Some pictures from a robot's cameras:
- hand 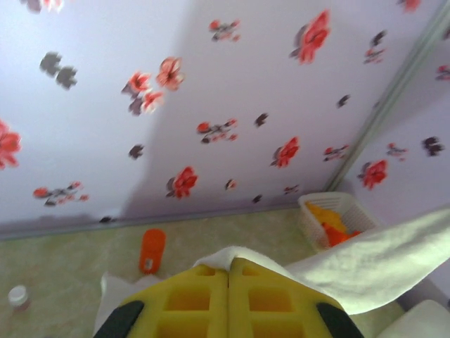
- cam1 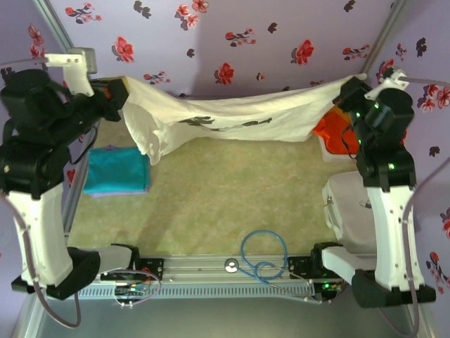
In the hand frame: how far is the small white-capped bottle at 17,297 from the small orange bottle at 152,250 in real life Just about 25.0 cm.
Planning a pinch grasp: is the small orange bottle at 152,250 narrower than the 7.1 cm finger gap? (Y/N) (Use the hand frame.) Y.
